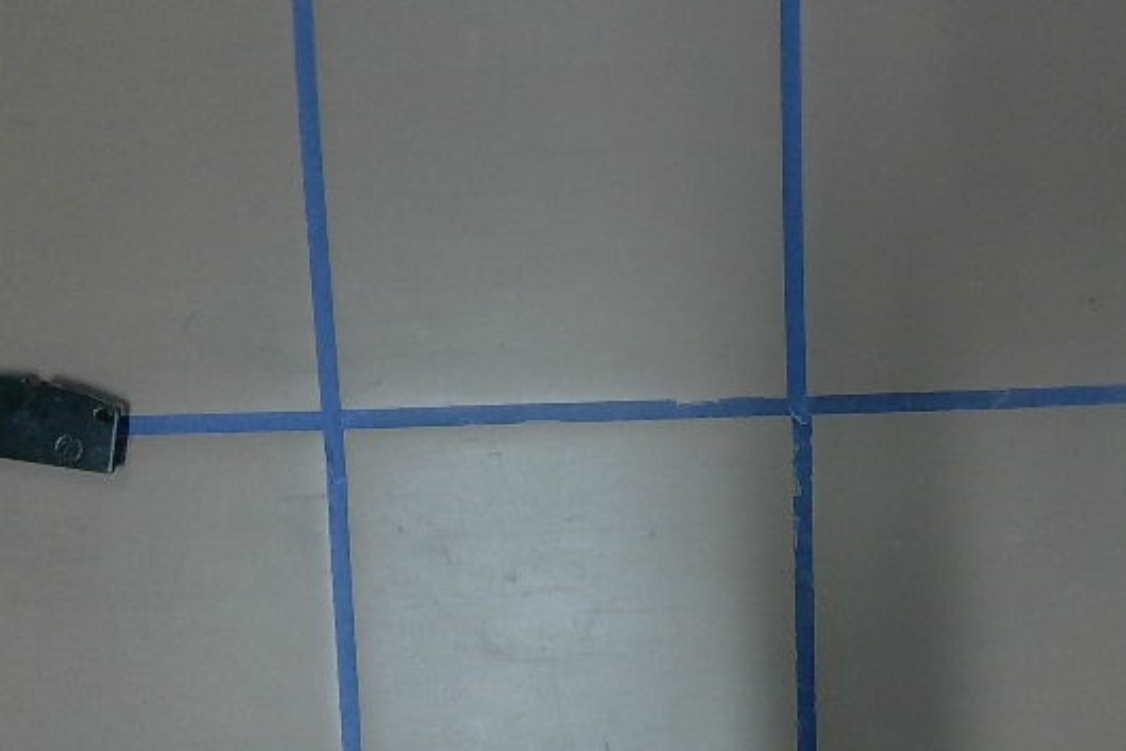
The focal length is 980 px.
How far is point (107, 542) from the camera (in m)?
0.511
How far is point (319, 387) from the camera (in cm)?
50.5
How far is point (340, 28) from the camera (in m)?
0.487
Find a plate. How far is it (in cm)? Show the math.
Position in the image: (54, 425)
Edge pixels: (55, 465), (68, 381)
Size in the image = sqrt((68 - 55)^2 + (465 - 381)^2) = 85 px
True size ≈ 4.3 cm
Distance from the camera = focal length * true size / size in the image = 980 * 4.3 / 85 = 49.6 cm
